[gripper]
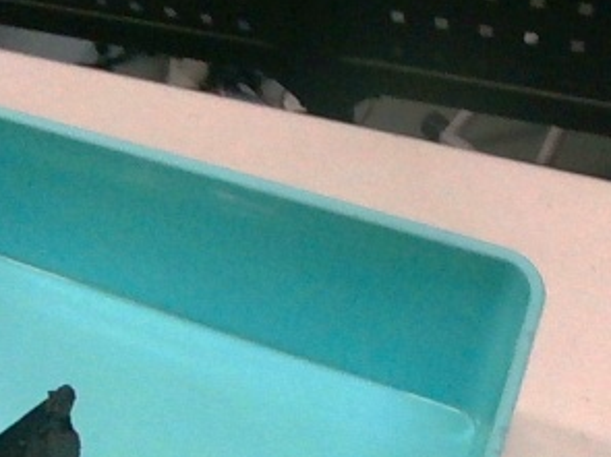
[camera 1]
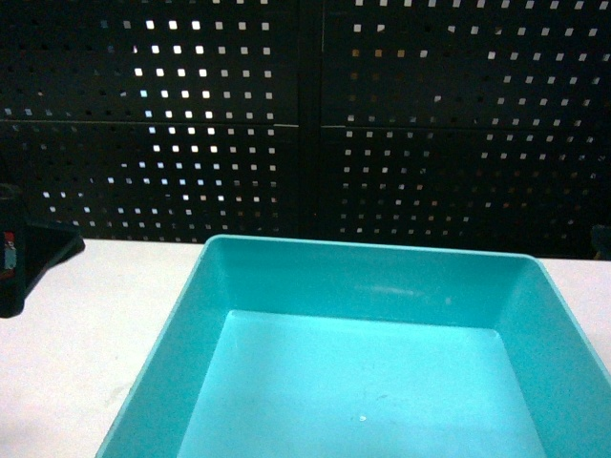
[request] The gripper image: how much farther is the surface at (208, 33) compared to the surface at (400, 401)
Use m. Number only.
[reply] 0.434
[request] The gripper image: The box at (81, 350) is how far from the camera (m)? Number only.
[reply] 0.352
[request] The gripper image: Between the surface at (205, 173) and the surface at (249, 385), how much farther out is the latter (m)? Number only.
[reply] 0.071
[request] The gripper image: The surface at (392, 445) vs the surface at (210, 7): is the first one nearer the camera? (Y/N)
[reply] Y
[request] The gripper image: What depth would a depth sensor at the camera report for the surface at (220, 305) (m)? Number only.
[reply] 0.331
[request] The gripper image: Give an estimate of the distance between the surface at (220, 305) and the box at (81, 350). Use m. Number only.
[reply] 0.067
